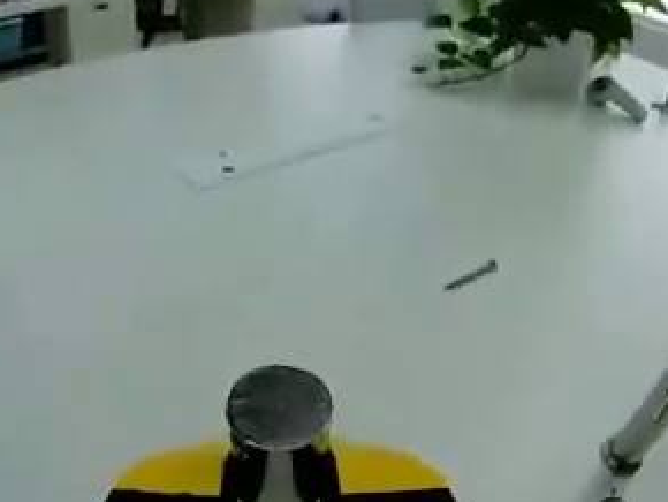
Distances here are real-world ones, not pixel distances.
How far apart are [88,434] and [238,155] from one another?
0.322 metres

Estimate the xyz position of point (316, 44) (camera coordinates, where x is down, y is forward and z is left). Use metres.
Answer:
(-0.424, 0.948, 0.028)

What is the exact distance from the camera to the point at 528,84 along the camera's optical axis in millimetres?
824

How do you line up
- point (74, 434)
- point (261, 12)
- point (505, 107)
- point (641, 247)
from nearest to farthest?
point (74, 434) < point (641, 247) < point (505, 107) < point (261, 12)

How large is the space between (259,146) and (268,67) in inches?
13.21

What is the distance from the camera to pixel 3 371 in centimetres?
21.9

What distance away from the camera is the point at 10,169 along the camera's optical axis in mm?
417

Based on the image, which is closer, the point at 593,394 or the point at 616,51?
the point at 593,394

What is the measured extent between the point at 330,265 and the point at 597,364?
7.46 inches

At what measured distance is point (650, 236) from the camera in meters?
0.407

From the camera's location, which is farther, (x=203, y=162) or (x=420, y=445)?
(x=203, y=162)

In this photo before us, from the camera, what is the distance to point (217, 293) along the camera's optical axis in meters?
0.297

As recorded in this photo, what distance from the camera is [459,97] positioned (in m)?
0.700

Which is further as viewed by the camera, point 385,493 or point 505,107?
point 505,107

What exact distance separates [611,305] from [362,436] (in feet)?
0.711

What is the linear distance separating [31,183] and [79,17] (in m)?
2.448

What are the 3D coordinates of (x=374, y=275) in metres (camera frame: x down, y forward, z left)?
(0.016, 0.326, -0.027)

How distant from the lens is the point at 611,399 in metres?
0.245

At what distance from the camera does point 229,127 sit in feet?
1.725

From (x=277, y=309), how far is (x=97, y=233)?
15.7 centimetres

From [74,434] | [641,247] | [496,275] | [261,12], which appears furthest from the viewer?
[261,12]

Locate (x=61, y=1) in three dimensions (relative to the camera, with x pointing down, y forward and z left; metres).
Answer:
(-1.401, 2.154, 1.484)

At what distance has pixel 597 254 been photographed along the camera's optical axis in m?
0.370
